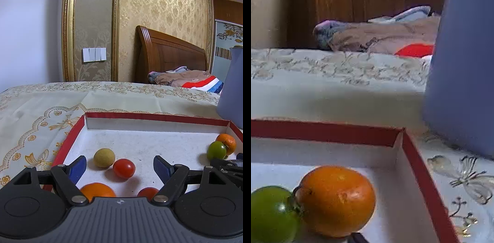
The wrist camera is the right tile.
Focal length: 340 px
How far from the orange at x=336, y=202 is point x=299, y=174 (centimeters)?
About 7.0 centimeters

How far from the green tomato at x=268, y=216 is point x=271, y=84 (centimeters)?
About 26.0 centimeters

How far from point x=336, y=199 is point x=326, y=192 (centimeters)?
About 0.6 centimeters

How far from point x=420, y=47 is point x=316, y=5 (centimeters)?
About 35.9 centimeters

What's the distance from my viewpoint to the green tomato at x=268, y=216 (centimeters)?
About 15.7 centimeters

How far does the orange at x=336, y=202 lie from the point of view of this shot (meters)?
About 0.173 meters

